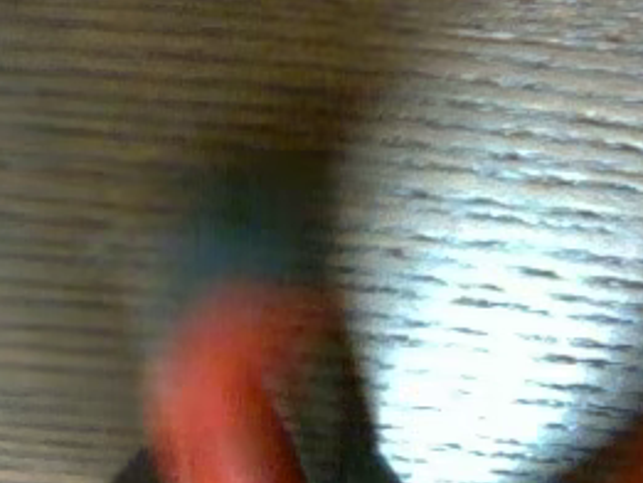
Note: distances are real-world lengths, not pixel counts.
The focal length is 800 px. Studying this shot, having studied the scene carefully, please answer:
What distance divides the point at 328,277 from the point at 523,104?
2.6cm

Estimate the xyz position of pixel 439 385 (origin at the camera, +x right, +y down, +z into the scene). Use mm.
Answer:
(13, 16, 92)

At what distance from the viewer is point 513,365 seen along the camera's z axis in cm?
9.2

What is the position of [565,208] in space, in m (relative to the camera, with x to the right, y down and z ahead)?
(0.024, -0.003, 0.083)

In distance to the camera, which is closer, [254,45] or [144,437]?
[254,45]

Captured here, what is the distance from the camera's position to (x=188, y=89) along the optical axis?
7.4 cm

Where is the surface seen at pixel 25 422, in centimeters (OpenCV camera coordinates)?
(-3.5, 2.1, 9.2)

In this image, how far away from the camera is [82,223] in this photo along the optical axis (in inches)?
3.16

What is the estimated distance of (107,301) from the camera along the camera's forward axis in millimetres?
85

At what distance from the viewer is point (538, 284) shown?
0.087m

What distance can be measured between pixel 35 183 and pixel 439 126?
40 millimetres

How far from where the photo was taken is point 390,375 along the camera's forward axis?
91 millimetres

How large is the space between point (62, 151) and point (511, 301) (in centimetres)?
4.9

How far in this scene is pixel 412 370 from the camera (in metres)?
0.091

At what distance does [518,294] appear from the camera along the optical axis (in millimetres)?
87

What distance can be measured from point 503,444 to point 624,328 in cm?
2.0

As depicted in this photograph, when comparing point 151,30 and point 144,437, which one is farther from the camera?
point 144,437

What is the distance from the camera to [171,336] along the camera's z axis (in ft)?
0.287

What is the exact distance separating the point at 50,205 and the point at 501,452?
0.194 ft
